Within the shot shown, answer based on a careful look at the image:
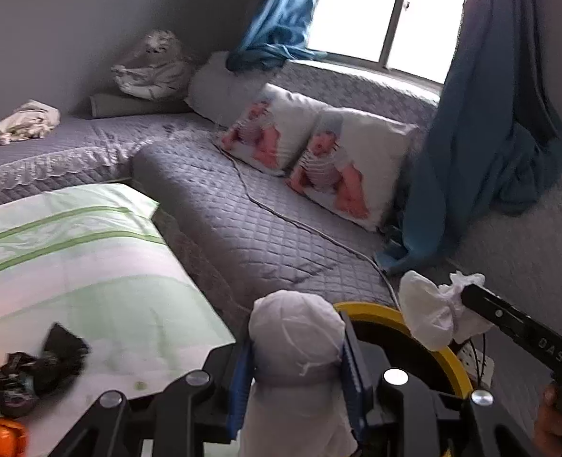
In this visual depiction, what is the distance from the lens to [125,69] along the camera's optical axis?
4.905 ft

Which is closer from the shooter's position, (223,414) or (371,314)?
(223,414)

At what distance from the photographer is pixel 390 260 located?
2.336 feet

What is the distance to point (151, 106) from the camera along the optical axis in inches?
66.77

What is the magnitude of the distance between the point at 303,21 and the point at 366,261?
165.9 centimetres

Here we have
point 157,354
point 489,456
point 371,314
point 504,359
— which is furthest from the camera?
point 504,359

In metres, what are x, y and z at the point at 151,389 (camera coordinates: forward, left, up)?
(0.211, 0.116, -0.138)

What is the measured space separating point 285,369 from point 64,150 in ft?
4.396

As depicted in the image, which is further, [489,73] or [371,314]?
[489,73]

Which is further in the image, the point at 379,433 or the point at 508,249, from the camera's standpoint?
the point at 508,249

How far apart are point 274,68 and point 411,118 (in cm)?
85.3

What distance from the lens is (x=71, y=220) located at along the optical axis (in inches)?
15.01

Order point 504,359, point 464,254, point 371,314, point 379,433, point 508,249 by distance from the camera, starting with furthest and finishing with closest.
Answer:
point 464,254 → point 508,249 → point 504,359 → point 371,314 → point 379,433

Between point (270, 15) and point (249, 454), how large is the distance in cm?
191.1

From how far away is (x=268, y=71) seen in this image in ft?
4.828

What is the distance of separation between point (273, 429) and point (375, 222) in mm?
861

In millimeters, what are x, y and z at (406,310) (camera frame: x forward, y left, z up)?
(205, -96, -62)

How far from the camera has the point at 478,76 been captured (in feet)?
2.447

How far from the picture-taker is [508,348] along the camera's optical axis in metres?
0.511

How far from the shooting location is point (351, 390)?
74mm

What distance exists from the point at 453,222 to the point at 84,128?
5.770 feet

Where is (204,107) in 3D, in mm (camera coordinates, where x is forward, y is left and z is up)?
(1771, 504, 798)

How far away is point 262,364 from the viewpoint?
9.4cm
